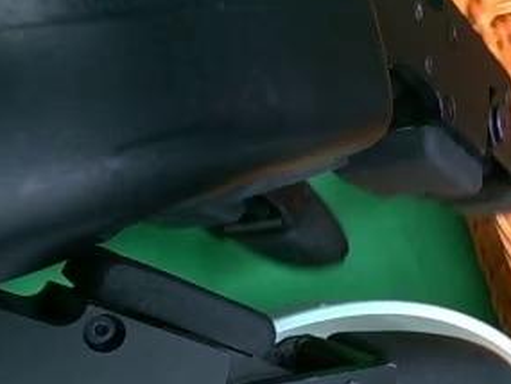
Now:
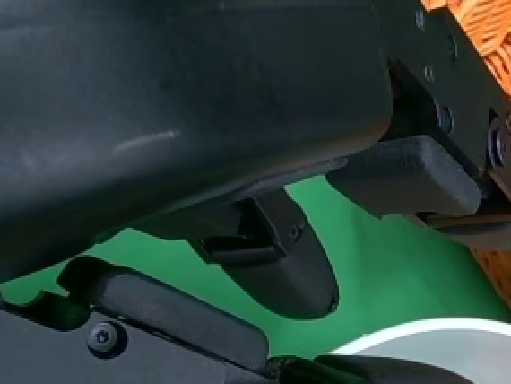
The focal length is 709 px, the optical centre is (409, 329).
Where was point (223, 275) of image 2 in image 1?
hidden
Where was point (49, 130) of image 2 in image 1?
on the gripper
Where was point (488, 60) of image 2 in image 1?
out of view
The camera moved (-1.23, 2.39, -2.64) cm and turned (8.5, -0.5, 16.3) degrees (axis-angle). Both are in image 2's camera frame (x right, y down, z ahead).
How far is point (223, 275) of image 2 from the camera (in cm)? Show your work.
In image 1: hidden, so can't triangulate
Depth ≈ 27.7 cm
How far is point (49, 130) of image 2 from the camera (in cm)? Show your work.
In image 1: it moves with the camera, so can't triangulate
Depth ≈ 6.4 cm
